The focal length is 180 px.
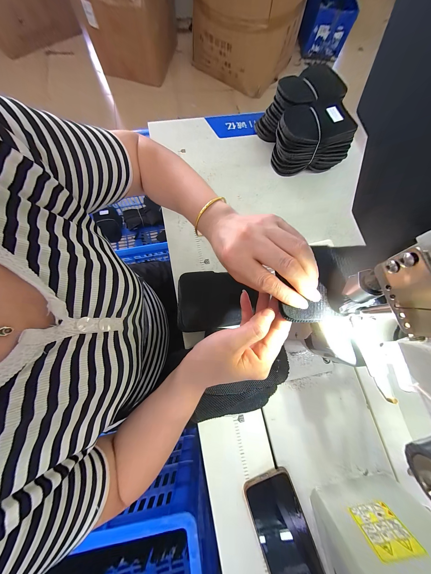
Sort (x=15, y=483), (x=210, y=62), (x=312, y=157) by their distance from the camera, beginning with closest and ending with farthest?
(x=15, y=483)
(x=312, y=157)
(x=210, y=62)

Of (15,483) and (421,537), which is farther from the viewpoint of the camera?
(421,537)

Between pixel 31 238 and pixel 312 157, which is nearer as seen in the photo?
pixel 31 238

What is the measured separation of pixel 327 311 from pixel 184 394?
17.2 centimetres

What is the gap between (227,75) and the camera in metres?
1.524

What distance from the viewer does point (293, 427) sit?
311mm

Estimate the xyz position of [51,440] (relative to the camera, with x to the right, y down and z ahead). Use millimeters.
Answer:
(-135, 127, 150)

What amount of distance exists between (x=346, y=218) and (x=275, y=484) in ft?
1.976

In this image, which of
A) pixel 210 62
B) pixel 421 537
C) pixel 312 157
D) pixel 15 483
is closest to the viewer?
pixel 15 483

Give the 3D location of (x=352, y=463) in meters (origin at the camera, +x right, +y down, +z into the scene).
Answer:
(0.222, 0.285, 0.293)

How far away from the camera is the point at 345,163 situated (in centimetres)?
43.3

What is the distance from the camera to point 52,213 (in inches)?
7.23

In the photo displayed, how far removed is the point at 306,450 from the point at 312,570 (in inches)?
6.92

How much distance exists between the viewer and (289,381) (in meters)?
0.325

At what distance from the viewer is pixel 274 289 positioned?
0.168 metres

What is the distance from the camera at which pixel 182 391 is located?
0.199m

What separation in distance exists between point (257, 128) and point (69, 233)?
1.682 ft

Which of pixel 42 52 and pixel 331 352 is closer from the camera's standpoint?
pixel 331 352

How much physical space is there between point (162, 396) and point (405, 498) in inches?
14.01

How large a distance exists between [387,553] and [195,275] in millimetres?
404

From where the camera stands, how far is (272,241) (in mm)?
161

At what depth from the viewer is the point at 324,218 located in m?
0.423

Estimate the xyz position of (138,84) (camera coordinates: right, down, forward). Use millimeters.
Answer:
(-651, -1709, 1533)
